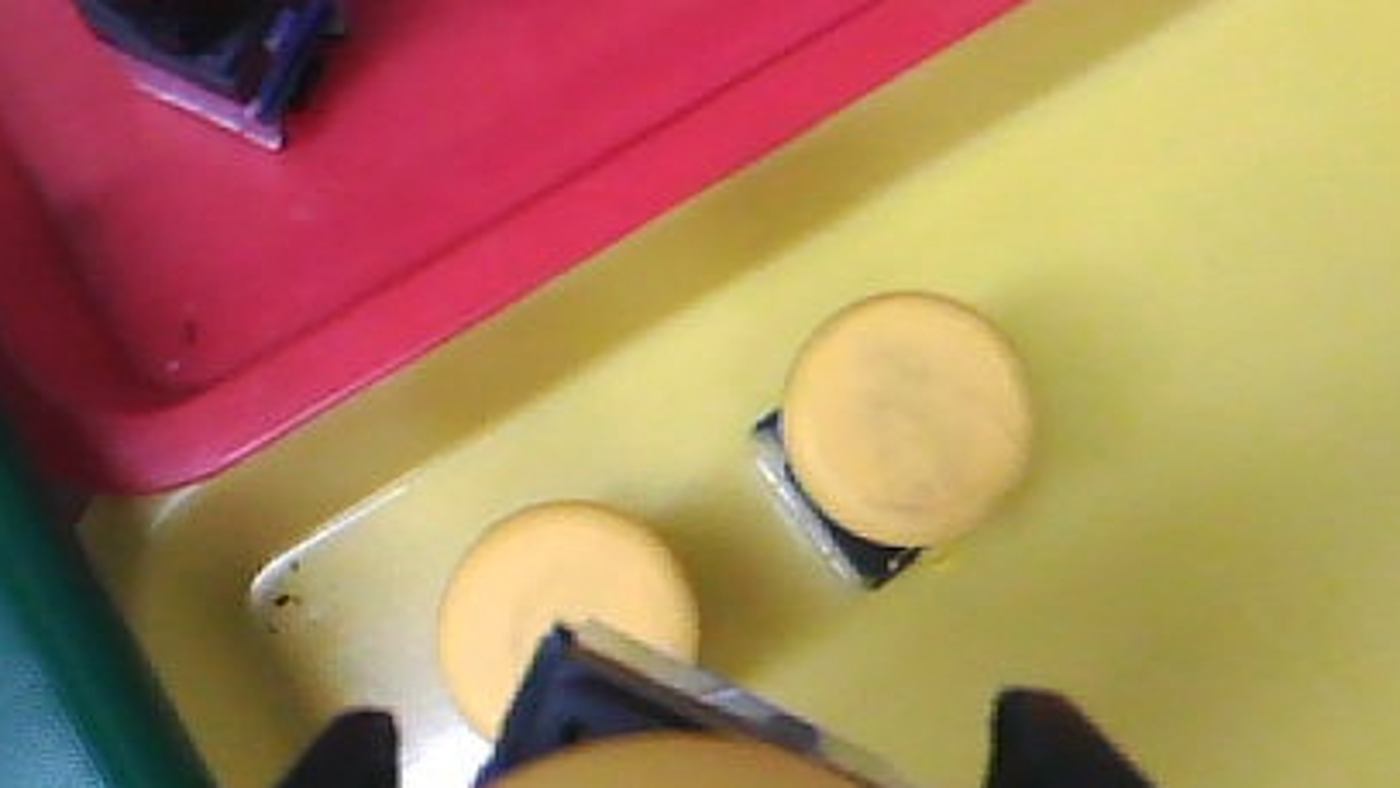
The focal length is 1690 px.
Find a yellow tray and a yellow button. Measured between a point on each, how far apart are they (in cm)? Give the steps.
Yellow tray: at (1370, 208), depth ≈ 33.2 cm
Yellow button: at (902, 411), depth ≈ 25.1 cm
Difference across the image ≈ 10.8 cm
Depth difference = 33.2 − 25.1 = 8.1 cm
Distance = √(difference across the image² + depth difference²) = √(10.8² + 8.1²) = 13.5 cm
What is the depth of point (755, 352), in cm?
32.7
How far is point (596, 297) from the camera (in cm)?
31.0
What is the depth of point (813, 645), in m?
0.316
